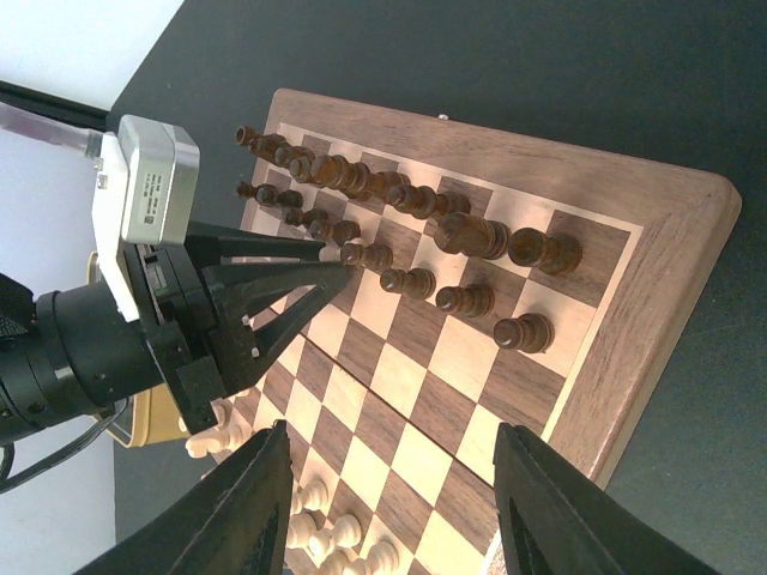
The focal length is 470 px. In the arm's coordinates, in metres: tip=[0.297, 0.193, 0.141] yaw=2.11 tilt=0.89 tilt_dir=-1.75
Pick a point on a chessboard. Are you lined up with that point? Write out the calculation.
Chessboard: pixel (392, 389)
Spot straight below the gripper: (589, 396)
Offset right in the picture ≈ -0.100 m
Offset up in the picture ≈ -0.006 m
Picture right, in the arm's axes = (cos(yaw), sin(yaw)) = (cos(2.11), sin(2.11)) = (-0.513, 0.858)
Picture up, in the arm's axes = (-sin(yaw), cos(yaw)) = (-0.858, -0.513)
Move = offset right × picture right + offset up × picture up = -0.100 × (-0.513, 0.858) + (-0.006) × (-0.858, -0.513) = (0.056, -0.083) m
Goal = tip + move = (0.297, 0.193) + (0.056, -0.083) = (0.353, 0.110) m
Length of the move = √(0.056² + (-0.083)²) = 0.100 m
Lined up (within 0.02 m)? 0.100 ≥ 0.02, so no
